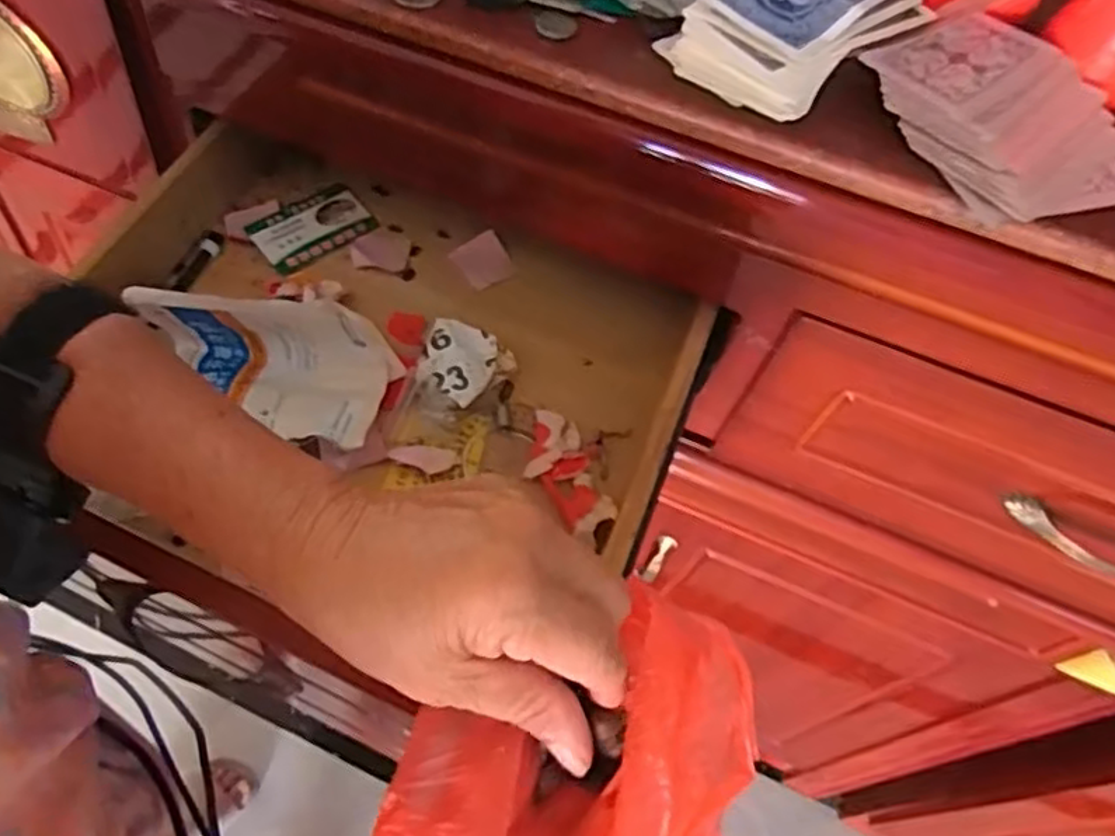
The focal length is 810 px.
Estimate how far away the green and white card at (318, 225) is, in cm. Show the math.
Opposite edges: (259, 254), (362, 200)
Physical span ≈ 8.9 cm
Span in the image = sqrt((362 - 259)^2 + (254 - 200)^2) = 116 px
Depth = focal length * physical span / span in the image = 810 * 8.9 / 116 = 62.1 cm
